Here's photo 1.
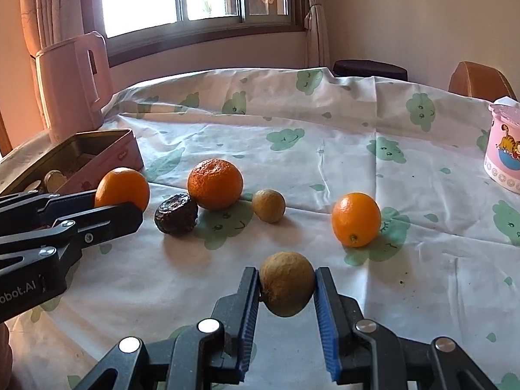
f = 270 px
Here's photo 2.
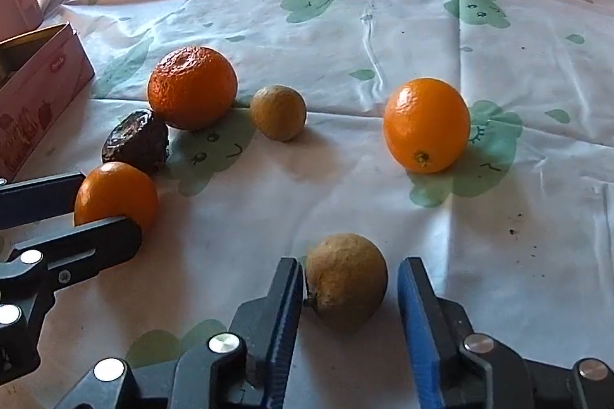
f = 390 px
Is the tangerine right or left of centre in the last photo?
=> right
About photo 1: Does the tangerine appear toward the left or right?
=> left
